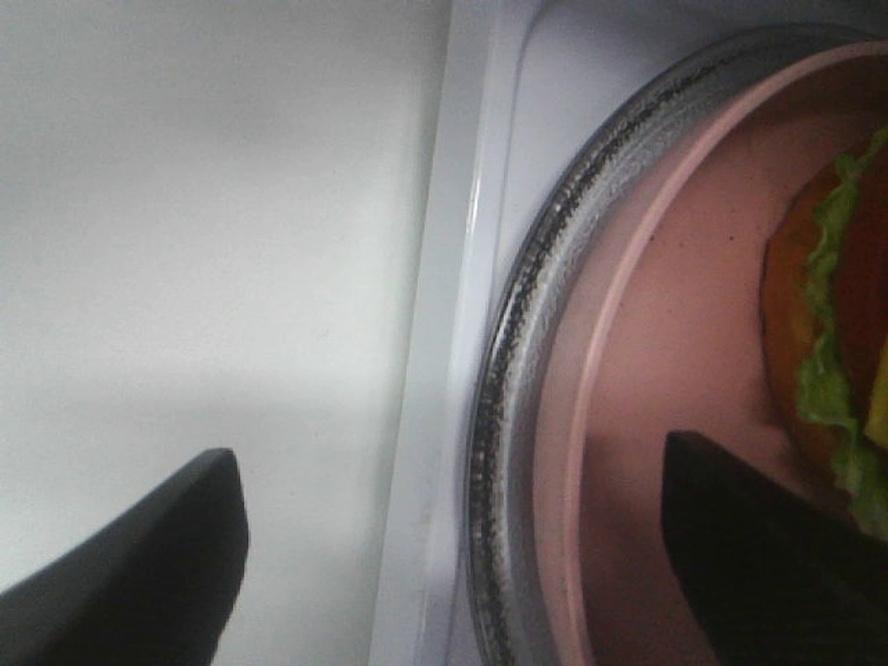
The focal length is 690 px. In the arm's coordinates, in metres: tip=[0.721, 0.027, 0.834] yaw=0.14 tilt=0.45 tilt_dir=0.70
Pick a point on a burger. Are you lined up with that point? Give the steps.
Burger: at (824, 280)
Where the gripper would land: (332, 400)
Error right in the picture ≈ 0.102 m
Error up in the picture ≈ 0.039 m
Picture right, in the arm's axes = (cos(yaw), sin(yaw)) = (cos(0.14), sin(0.14)) = (0.990, 0.140)
Picture up, in the arm's axes = (-sin(yaw), cos(yaw)) = (-0.140, 0.990)
Move = error right × picture right + error up × picture up = 0.102 × (0.990, 0.140) + 0.039 × (-0.140, 0.990) = (0.096, 0.053) m
New position = tip + move = (0.721, 0.027) + (0.096, 0.053) = (0.817, 0.080) m
Length of the move = √(0.096² + 0.053²) = 0.110 m
Lined up (within 0.02 m)? 0.110 ≥ 0.02, so no
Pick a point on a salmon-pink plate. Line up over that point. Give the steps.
Salmon-pink plate: at (658, 340)
Where the gripper would land: (332, 400)
Error right in the picture ≈ 0.072 m
Error up in the picture ≈ 0.022 m
Picture right, in the arm's axes = (cos(yaw), sin(yaw)) = (cos(0.14), sin(0.14)) = (0.990, 0.140)
Picture up, in the arm's axes = (-sin(yaw), cos(yaw)) = (-0.140, 0.990)
Move = error right × picture right + error up × picture up = 0.072 × (0.990, 0.140) + 0.022 × (-0.140, 0.990) = (0.068, 0.032) m
New position = tip + move = (0.721, 0.027) + (0.068, 0.032) = (0.789, 0.059) m
Length of the move = √(0.068² + 0.032²) = 0.075 m
Lined up to begin with (within 0.02 m)? 0.075 ≥ 0.02, so no
